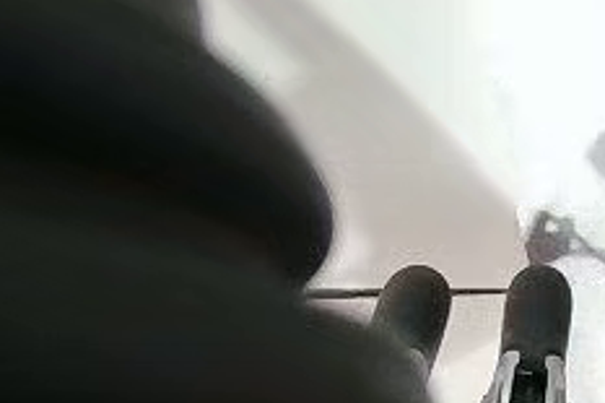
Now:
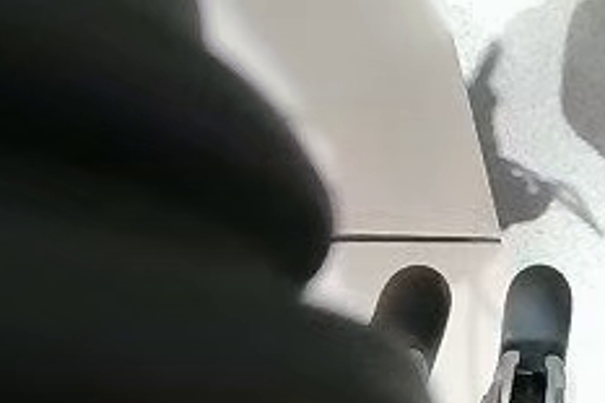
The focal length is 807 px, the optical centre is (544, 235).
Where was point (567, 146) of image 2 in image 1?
[600, 194]
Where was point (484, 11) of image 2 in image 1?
[513, 59]
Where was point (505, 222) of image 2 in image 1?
hidden
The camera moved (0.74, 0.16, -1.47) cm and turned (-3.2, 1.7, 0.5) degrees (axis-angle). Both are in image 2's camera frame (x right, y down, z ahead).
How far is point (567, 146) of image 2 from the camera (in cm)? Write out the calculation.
Same point in image 1: (600, 194)
Lens distortion: small
Without the rotation = (600, 194) rotated by (3.2, -1.7, -0.5) degrees = (576, 148)
Disparity in x = 576 - 567 = 9 px, too small to triangulate
Estimated depth ~ 62.0 cm
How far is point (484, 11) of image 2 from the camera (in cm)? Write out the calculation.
Same point in image 1: (513, 59)
Lens distortion: small
Without the rotation = (513, 59) rotated by (3.2, -1.7, -0.5) degrees = (487, 11)
Disparity in x = 487 - 484 = 3 px, too small to triangulate
Estimated depth ~ 63.2 cm
